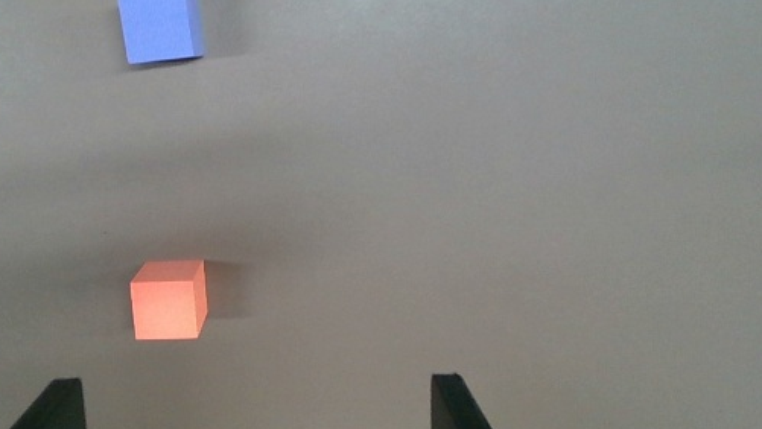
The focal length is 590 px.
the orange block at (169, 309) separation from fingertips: 0.428 m
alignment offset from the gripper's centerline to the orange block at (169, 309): left: 0.109 m, down: 0.121 m
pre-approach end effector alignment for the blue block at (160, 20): left: 0.105 m, up: 0.149 m
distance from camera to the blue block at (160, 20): 0.511 m
